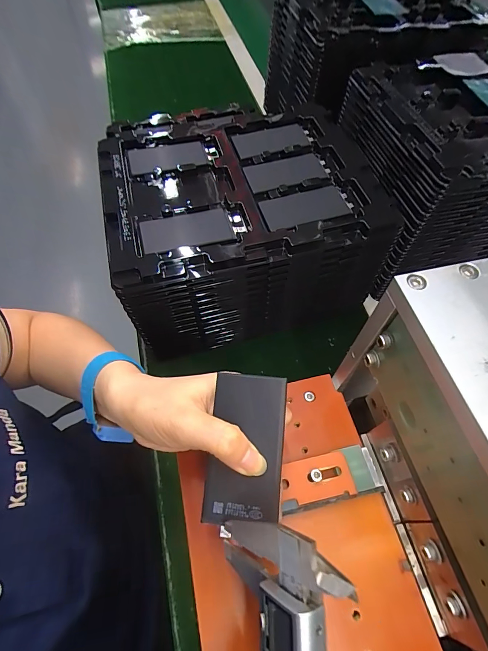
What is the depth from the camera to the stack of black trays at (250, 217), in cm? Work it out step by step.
Edge pixels: (104, 226), (401, 226)
Physical size parallel to the image plane ≈ 35.1 cm
Size in pixels = 401 − 104 = 297 px
Focal length ≈ 340 px
Depth = focal length × physical size ÷ size in pixels = 340 × 35.1 ÷ 297 = 40.2 cm
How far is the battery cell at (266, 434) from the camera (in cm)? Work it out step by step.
Edge pixels: (252, 375), (238, 520)
Physical size parallel to the image plane ≈ 8.6 cm
Size in pixels = √((252 − 238)² + (520 − 375)²) = 146 px
Depth = focal length × physical size ÷ size in pixels = 340 × 8.6 ÷ 146 = 20.0 cm
